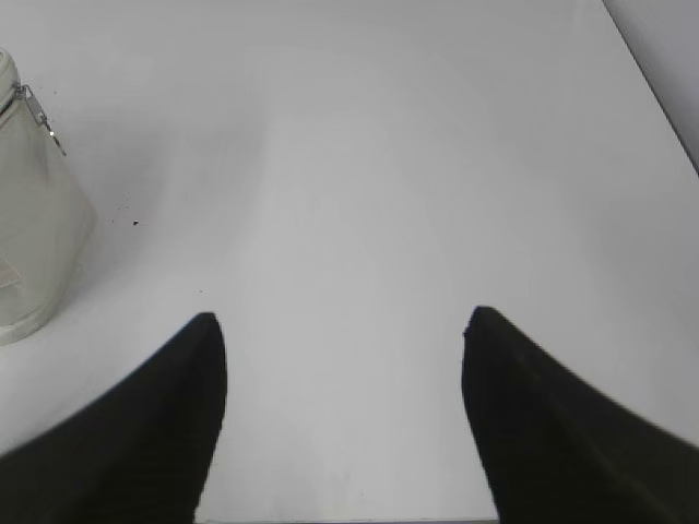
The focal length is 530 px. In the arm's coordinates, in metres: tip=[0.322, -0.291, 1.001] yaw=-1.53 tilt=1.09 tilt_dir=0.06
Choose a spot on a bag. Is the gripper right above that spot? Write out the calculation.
Bag: at (47, 215)
Going straight down, the gripper lands: below the picture
Gap right in the picture ≈ -0.192 m
Gap up in the picture ≈ 0.174 m
Picture right, in the arm's axes = (cos(yaw), sin(yaw)) = (cos(-1.53), sin(-1.53)) = (0.041, -0.999)
Picture up, in the arm's axes = (-sin(yaw), cos(yaw)) = (0.999, 0.041)
Move = gap right × picture right + gap up × picture up = -0.192 × (0.041, -0.999) + 0.174 × (0.999, 0.041) = (0.166, 0.199) m
New position = tip + move = (0.322, -0.291) + (0.166, 0.199) = (0.488, -0.092) m
Distance to move = √(0.166² + 0.199²) = 0.259 m
Lined up (within 0.02 m)? 0.259 ≥ 0.02, so no
